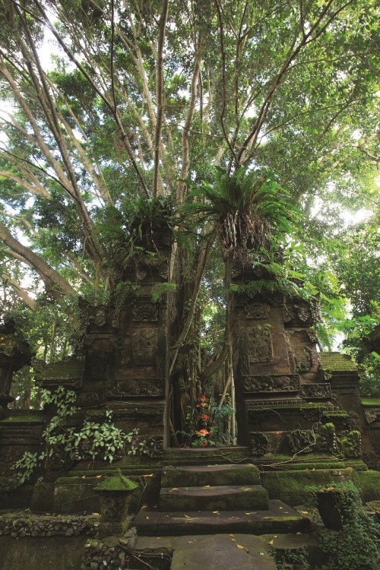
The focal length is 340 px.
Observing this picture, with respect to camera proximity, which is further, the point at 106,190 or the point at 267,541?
the point at 106,190

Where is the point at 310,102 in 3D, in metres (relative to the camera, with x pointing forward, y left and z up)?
(7.67, -2.75, 4.18)

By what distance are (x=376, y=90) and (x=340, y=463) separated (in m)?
7.46

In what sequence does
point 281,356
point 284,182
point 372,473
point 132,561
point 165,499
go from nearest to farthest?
point 132,561
point 165,499
point 372,473
point 281,356
point 284,182

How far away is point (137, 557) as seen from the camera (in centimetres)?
260

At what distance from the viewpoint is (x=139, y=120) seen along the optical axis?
28.3 ft

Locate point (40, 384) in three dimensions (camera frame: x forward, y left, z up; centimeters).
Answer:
(480, 214, -142)

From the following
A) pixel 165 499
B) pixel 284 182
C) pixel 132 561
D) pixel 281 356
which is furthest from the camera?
pixel 284 182

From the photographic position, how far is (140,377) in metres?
4.77

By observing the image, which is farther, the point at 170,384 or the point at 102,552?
the point at 170,384

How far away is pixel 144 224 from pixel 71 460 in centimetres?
363

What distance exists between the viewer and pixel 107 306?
5301mm

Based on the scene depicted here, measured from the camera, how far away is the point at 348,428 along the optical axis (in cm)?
445

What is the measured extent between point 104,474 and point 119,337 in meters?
1.79

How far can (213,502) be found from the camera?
3.35 m

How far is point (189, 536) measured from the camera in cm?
289

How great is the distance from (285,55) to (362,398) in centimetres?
724

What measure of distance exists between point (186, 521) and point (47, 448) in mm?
2366

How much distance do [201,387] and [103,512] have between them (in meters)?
5.01

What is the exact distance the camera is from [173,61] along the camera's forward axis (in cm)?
879

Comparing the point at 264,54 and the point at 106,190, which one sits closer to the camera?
the point at 264,54

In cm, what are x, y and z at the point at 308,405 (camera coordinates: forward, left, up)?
(453, -161, -163)

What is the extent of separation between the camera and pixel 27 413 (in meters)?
5.06
